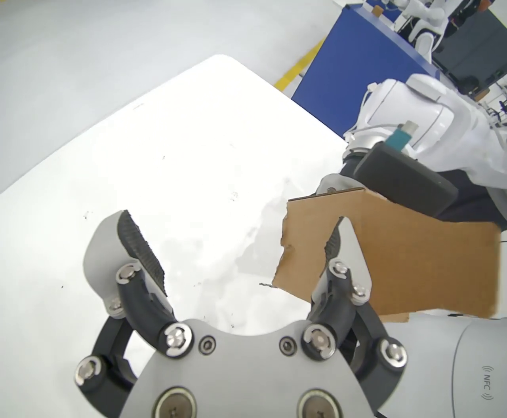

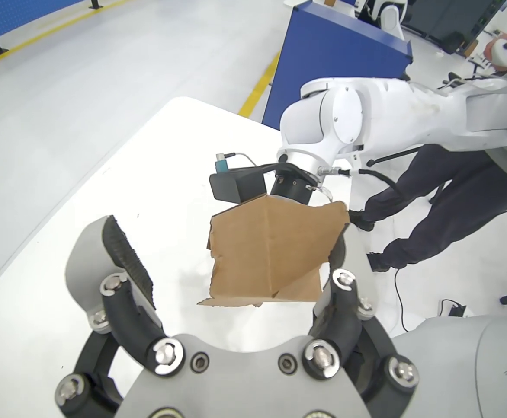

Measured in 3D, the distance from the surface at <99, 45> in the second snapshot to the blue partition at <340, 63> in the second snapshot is 234.1 cm.
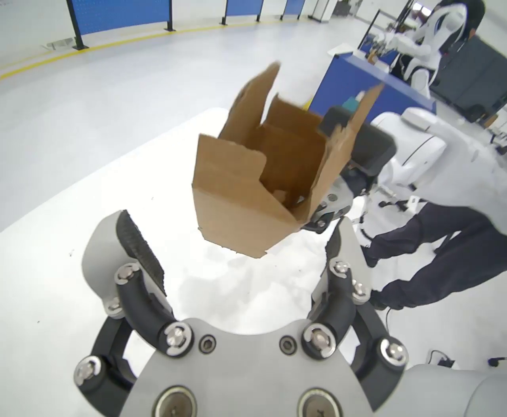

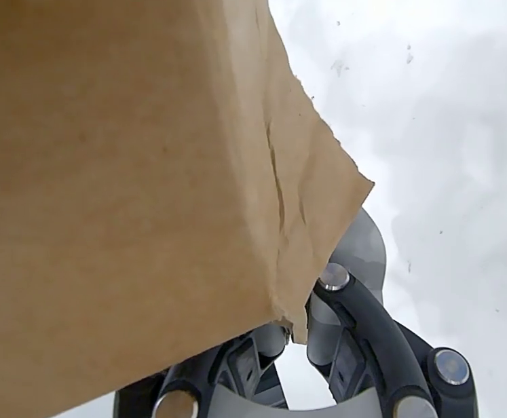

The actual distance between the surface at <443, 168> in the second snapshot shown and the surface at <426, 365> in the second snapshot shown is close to 80.7 cm.
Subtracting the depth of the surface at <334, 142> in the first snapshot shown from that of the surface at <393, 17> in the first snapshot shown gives 113.9 cm.
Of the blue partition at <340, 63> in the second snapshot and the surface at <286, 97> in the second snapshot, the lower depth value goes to the blue partition at <340, 63> in the second snapshot.
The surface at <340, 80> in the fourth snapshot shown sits 25.4 cm from the camera.
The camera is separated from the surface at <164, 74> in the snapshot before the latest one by 198.4 cm.
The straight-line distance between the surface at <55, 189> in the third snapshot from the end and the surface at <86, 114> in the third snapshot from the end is 68.9 cm.
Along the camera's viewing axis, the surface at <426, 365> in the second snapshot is 28.2 cm out.
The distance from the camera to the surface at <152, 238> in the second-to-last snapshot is 37.2 cm.
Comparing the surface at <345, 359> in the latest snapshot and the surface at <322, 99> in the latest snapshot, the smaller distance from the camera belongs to the surface at <345, 359> in the latest snapshot.
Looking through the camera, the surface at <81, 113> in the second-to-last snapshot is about 140.7 cm away.
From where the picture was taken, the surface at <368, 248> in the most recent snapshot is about 9.9 cm away.
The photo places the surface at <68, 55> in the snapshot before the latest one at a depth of 179.4 cm.
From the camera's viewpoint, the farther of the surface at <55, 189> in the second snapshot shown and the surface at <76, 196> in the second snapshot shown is the surface at <55, 189> in the second snapshot shown.
